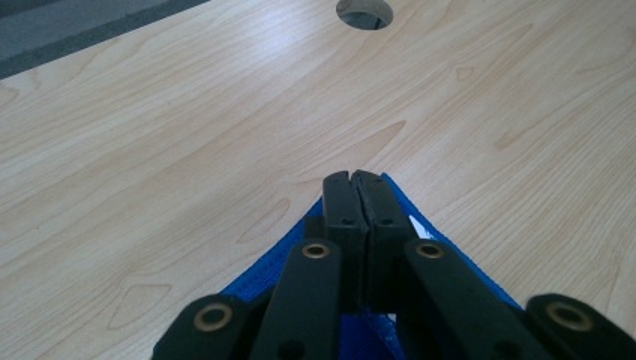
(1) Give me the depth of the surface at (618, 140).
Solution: 22.7 centimeters.
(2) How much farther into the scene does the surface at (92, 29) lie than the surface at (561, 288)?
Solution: 89.9 centimeters.
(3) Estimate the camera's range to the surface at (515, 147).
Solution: 21.7 centimeters.
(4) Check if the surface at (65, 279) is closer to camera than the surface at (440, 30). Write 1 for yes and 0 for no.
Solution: 1
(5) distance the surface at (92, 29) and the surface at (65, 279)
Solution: 123.7 centimeters.
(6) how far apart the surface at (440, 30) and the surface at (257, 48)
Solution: 15.3 centimeters.
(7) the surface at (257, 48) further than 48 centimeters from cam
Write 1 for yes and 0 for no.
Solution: 0
